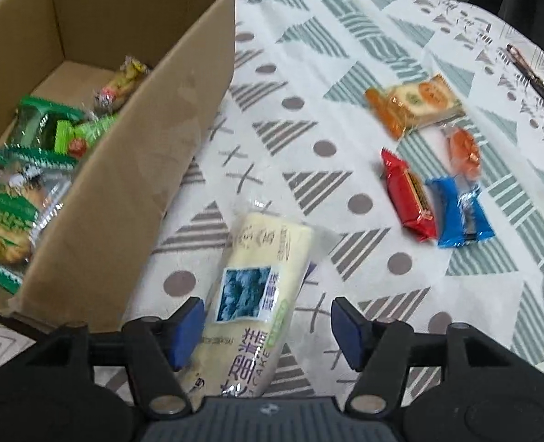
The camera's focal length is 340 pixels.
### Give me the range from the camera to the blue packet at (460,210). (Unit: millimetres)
The camera is 204 millimetres from the blue packet at (460,210).

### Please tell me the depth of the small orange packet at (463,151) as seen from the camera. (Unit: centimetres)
Roughly 24.1 centimetres.

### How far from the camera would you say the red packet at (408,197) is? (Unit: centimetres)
The red packet at (408,197) sits about 20.7 centimetres away.

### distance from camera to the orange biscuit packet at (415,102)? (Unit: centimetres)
It's about 24.7 centimetres away.

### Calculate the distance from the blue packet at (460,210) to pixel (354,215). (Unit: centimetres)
Approximately 7.6 centimetres.

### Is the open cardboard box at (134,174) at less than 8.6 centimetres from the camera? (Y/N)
N

